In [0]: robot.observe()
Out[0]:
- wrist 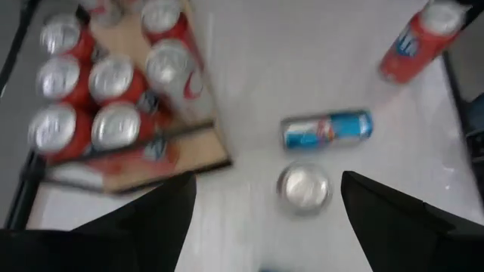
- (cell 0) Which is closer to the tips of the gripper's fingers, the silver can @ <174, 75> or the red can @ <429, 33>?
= silver can
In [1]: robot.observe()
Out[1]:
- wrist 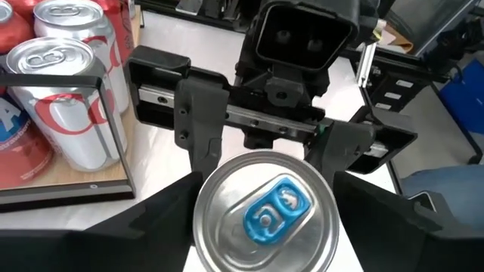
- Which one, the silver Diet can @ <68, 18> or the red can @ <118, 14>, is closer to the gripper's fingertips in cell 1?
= silver Diet can
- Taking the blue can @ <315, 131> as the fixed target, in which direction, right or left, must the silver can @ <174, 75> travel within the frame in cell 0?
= right
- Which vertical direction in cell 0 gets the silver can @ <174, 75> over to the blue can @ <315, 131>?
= down
